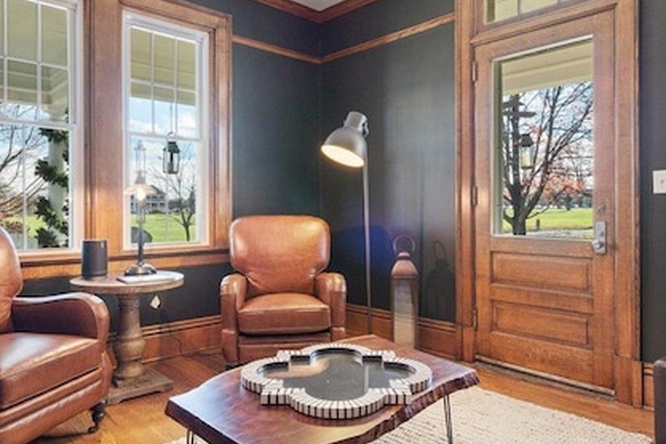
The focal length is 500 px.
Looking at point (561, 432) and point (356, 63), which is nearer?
point (561, 432)

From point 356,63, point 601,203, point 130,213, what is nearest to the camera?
point 601,203

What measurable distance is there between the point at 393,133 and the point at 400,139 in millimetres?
90

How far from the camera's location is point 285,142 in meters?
4.42

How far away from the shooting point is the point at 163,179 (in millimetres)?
3796

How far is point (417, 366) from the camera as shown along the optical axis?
1.96m

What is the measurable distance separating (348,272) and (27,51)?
2.84m

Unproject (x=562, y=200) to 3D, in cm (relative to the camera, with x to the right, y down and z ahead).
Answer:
(143, -14, 313)

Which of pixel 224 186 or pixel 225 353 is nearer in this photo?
pixel 225 353

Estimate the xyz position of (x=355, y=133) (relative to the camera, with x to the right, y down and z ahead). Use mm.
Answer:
(145, -584, 3283)

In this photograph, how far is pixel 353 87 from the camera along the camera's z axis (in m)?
4.35

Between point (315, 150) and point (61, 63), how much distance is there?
2146 mm

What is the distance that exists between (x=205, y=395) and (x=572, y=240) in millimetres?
2349

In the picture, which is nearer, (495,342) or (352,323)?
(495,342)

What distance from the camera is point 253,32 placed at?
4172 mm

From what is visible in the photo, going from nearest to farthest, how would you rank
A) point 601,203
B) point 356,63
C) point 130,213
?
point 601,203, point 130,213, point 356,63

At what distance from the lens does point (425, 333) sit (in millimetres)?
3816

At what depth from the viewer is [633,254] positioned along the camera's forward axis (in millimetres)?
2764

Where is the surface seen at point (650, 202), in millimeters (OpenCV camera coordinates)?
(1718, -110, 2711)

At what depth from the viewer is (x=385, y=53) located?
408 centimetres

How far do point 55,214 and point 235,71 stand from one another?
174 cm

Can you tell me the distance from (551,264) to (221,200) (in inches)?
96.3

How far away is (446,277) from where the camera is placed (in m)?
3.69
